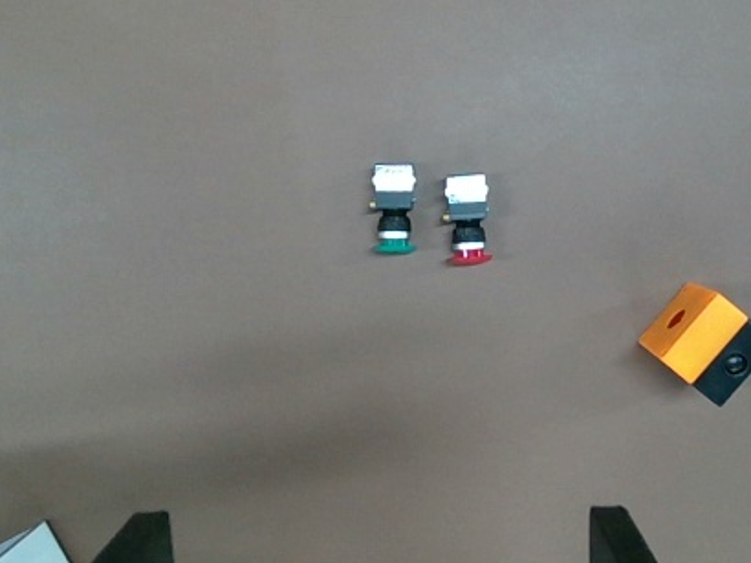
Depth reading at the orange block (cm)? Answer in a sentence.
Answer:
Looking through the camera, the orange block is about 57.1 centimeters away.
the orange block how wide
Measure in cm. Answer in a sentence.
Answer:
The breadth of the orange block is about 7.1 centimeters.
